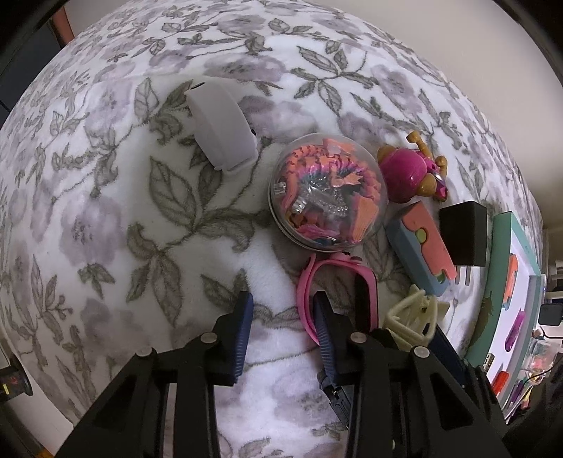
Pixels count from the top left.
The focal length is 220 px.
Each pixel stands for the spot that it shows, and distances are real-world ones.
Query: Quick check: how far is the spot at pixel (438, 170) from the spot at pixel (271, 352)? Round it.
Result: 0.18 meters
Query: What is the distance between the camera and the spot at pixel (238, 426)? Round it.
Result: 0.11 meters
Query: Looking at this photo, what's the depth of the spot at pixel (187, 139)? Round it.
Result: 0.13 meters
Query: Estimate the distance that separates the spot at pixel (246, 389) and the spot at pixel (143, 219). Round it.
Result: 0.13 meters
